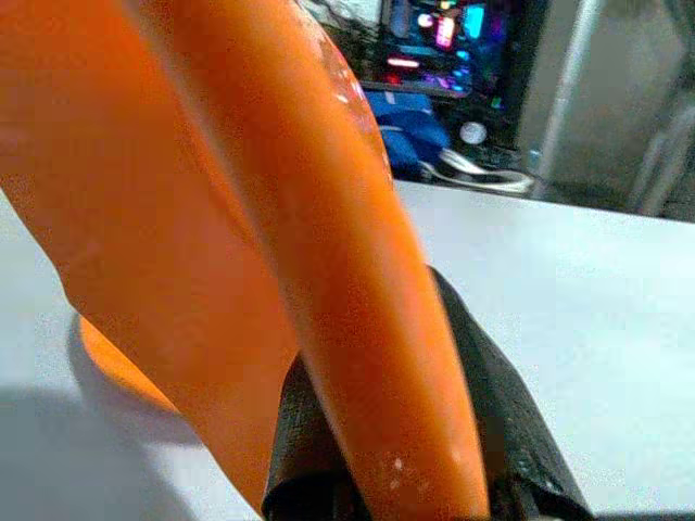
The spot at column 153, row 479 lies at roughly 0.180 meters from the camera.
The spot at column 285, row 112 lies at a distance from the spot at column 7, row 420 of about 0.224 meters.
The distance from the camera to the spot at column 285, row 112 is 0.066 meters.
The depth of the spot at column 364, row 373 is 0.064 meters.
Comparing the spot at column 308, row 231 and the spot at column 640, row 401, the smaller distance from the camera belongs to the spot at column 308, row 231.
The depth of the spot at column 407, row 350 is 0.064 meters.
